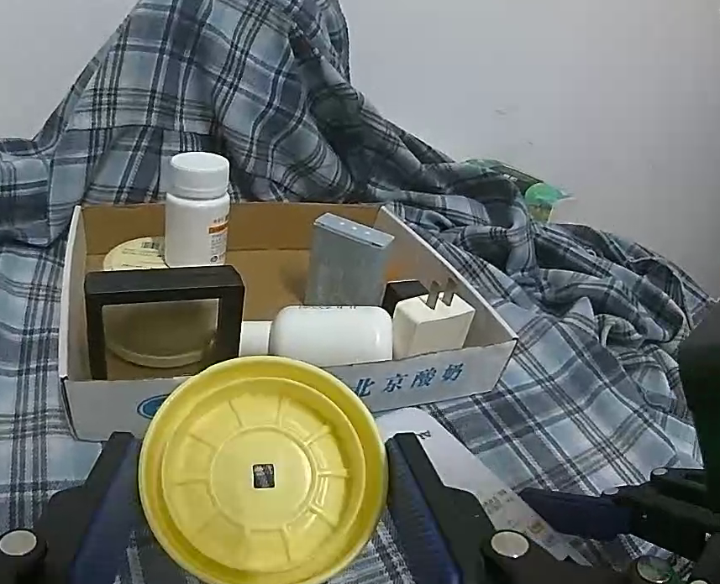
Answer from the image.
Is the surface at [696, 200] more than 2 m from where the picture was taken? No
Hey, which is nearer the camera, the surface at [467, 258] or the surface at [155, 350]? The surface at [155, 350]
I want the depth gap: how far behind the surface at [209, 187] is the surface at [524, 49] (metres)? Approx. 0.421 m
